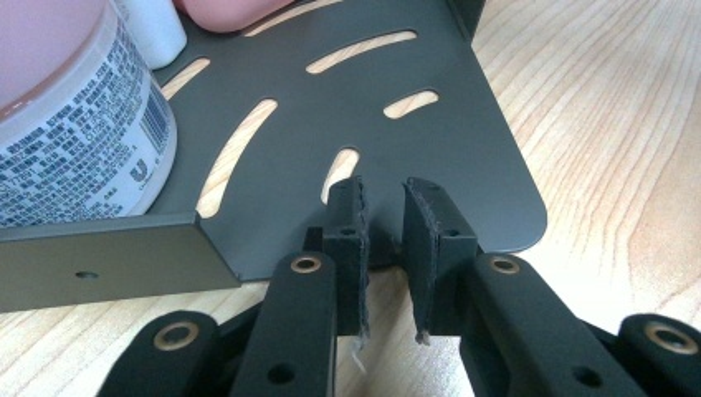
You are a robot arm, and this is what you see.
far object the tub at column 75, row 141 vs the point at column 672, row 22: The point at column 672, row 22.
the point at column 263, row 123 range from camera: 137 millimeters.
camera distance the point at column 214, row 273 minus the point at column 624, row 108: -54 millimeters.
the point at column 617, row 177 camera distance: 129 millimeters.
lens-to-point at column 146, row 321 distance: 99 millimeters.
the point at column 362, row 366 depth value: 94 millimeters.
